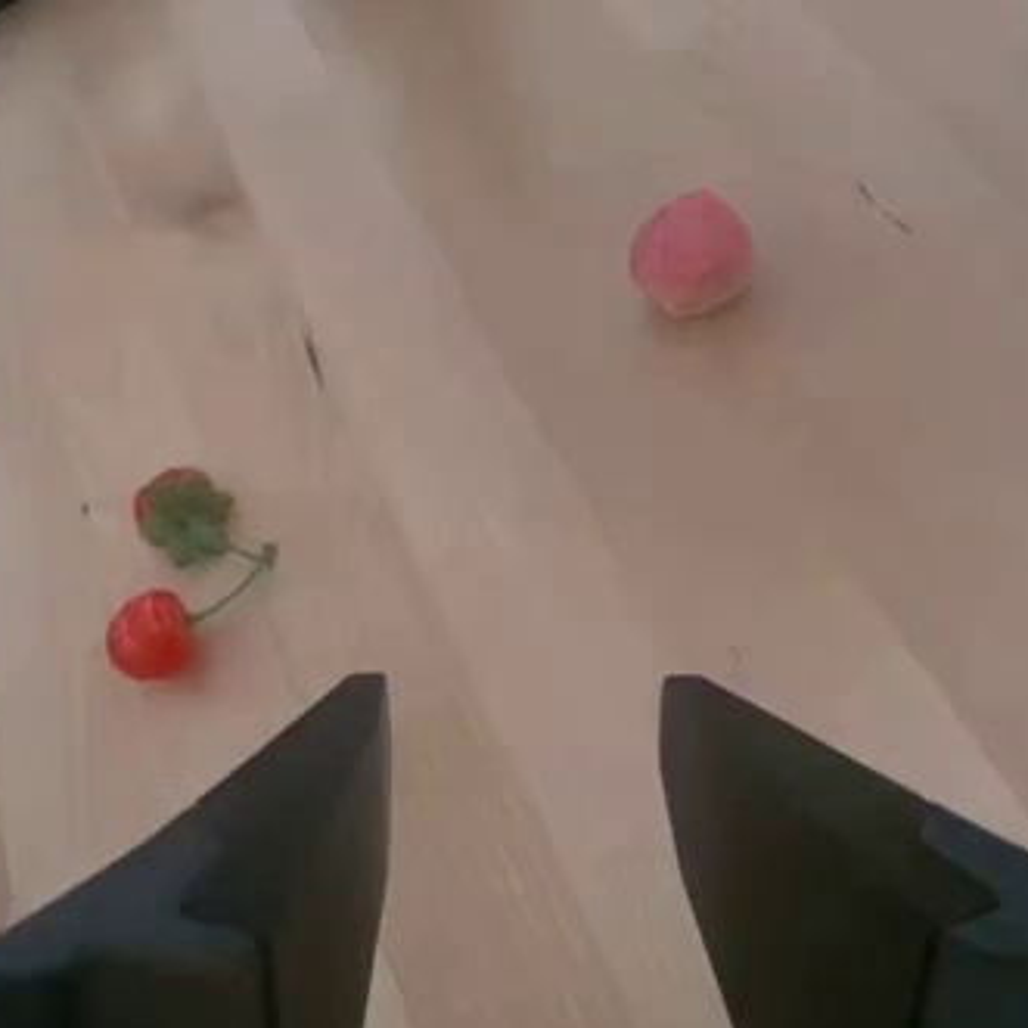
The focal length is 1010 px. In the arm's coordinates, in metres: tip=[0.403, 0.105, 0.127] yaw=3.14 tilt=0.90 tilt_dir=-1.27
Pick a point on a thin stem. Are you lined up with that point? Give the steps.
Thin stem: at (262, 560)
Spot straight below the gripper: (716, 915)
Offset right in the picture ≈ -0.118 m
Offset up in the picture ≈ 0.105 m
Picture right, in the arm's axes = (cos(yaw), sin(yaw)) = (cos(3.14), sin(3.14)) = (-1.000, 0.002)
Picture up, in the arm's axes = (-sin(yaw), cos(yaw)) = (-0.002, -1.000)
Move = offset right * picture right + offset up * picture up = -0.118 * (-1.000, 0.002) + 0.105 * (-0.002, -1.000) = (0.118, -0.105) m
Target = tip + move = (0.403, 0.105) + (0.118, -0.105) = (0.521, 0.000) m
Distance to move = sqrt(0.118^2 + (-0.105)^2) = 0.158 m
Lined up (within 0.02 m)? 0.158 >= 0.02, so no
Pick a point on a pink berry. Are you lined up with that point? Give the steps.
Pink berry: at (691, 243)
Spot straight below the gripper: (716, 915)
Offset right in the picture ≈ 0.016 m (as if seen from straight overhead; perspective puts the point's pixel left of the landing spot)
Offset up in the picture ≈ 0.165 m
Picture right, in the arm's axes = (cos(yaw), sin(yaw)) = (cos(3.14), sin(3.14)) = (-1.000, 0.002)
Picture up, in the arm's axes = (-sin(yaw), cos(yaw)) = (-0.002, -1.000)
Move = offset right * picture right + offset up * picture up = 0.016 * (-1.000, 0.002) + 0.165 * (-0.002, -1.000) = (-0.016, -0.165) m
Target = tip + move = (0.403, 0.105) + (-0.016, -0.165) = (0.387, -0.060) m
Distance to move = sqrt((-0.016)^2 + (-0.165)^2) = 0.166 m
Lined up (within 0.02 m)? 0.166 >= 0.02, so no
